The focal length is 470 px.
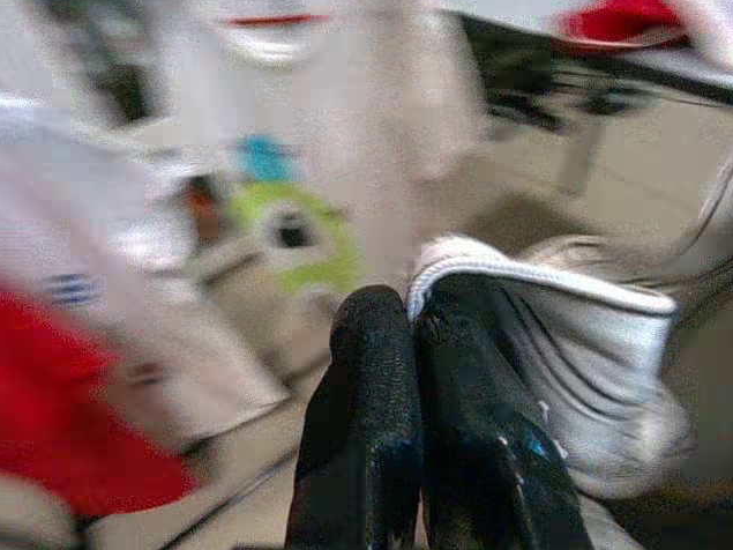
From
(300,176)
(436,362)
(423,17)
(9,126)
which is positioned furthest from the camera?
(300,176)

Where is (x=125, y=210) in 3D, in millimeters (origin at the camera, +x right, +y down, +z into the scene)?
(-223, -59, 430)

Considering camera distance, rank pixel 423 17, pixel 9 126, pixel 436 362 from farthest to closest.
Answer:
1. pixel 423 17
2. pixel 9 126
3. pixel 436 362

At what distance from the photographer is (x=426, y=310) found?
0.082 meters

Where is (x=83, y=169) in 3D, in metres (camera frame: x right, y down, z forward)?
(-0.238, -0.089, 0.391)

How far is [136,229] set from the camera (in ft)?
1.471

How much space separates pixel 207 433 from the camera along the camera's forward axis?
32.22 inches

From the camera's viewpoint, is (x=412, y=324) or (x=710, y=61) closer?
(x=412, y=324)

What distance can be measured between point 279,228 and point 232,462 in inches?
18.36

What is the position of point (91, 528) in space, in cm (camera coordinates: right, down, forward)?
(-51.2, 47.2, 86.4)

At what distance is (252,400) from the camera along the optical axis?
0.813 meters

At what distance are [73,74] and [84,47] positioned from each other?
0.064m

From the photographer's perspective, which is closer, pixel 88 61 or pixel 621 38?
pixel 621 38

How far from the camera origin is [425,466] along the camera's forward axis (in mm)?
65

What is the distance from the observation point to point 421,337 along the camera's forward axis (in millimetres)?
76

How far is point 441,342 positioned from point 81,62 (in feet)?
3.401

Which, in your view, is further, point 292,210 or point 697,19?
point 292,210

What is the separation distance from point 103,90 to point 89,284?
579mm

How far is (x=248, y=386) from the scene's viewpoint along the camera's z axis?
80.6 cm

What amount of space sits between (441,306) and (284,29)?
559 millimetres

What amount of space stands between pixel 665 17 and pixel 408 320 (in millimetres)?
490

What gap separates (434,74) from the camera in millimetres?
540

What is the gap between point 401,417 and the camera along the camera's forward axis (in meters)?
0.060
